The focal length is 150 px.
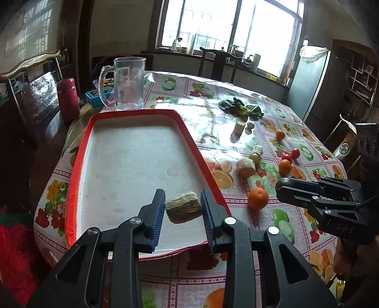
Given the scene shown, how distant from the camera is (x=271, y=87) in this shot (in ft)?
4.834

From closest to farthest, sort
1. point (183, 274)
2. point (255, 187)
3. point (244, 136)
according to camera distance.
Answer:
point (183, 274) → point (255, 187) → point (244, 136)

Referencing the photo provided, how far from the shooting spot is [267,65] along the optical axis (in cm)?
140.1

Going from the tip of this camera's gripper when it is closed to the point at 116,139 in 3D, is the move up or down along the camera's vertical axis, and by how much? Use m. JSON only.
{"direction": "up", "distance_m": 0.067}

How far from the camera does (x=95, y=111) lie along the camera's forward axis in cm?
36.5

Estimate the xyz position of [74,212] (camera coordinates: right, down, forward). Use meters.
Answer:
(-0.143, 0.075, 0.144)

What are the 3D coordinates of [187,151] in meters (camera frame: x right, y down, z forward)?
(0.010, -0.008, 0.284)

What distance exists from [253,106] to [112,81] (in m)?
0.609

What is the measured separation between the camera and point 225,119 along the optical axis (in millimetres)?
424

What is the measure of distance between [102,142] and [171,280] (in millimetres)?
271

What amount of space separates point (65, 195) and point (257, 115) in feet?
1.952

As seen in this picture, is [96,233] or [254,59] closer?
[96,233]

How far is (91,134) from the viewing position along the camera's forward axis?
268 millimetres

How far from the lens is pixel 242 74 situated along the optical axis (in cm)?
141.2

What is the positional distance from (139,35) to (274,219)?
189.0 cm

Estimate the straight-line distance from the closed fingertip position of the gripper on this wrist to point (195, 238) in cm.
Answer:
8.4

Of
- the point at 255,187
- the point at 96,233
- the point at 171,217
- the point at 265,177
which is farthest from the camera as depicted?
the point at 265,177

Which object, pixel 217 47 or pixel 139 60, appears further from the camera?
pixel 217 47

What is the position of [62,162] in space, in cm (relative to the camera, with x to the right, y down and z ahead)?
(-23.2, 1.4, 21.3)

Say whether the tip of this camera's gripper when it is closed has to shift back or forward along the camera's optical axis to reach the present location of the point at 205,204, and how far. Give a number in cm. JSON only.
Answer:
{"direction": "back", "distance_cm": 3.3}

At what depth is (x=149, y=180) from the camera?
0.225 m

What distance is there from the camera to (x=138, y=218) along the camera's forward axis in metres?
0.079

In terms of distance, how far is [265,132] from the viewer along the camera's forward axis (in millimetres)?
422

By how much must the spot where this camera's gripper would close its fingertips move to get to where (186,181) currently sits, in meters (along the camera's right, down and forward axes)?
(0.007, 0.007, 0.105)

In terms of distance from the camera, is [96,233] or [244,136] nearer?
[96,233]

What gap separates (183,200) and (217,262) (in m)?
0.116

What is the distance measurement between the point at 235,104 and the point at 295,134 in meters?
0.294
